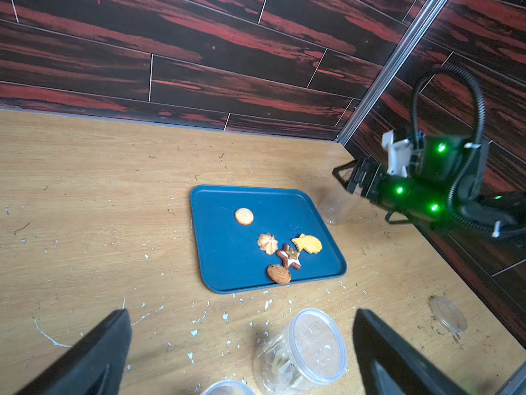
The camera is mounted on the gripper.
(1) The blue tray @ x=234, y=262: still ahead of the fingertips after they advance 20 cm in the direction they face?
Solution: yep
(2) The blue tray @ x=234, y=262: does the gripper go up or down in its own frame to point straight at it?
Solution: down
